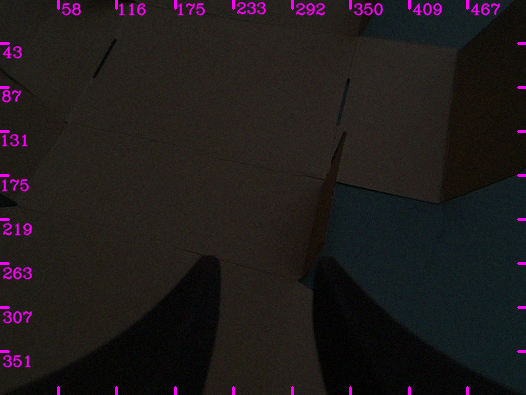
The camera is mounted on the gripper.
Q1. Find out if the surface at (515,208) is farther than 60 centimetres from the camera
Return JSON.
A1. {"value": false}

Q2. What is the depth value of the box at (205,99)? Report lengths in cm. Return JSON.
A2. {"value_cm": 43.4}

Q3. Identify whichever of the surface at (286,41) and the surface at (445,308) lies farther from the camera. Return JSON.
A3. {"value": "surface at (286,41)"}

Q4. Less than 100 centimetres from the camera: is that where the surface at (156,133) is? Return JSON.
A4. {"value": true}

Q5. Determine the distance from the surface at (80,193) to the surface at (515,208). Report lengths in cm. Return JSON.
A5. {"value_cm": 40.2}

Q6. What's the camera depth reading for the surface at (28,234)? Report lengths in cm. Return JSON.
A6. {"value_cm": 38.4}

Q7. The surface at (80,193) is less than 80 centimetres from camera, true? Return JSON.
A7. {"value": true}

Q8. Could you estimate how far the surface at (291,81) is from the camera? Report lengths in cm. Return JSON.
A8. {"value_cm": 43.5}

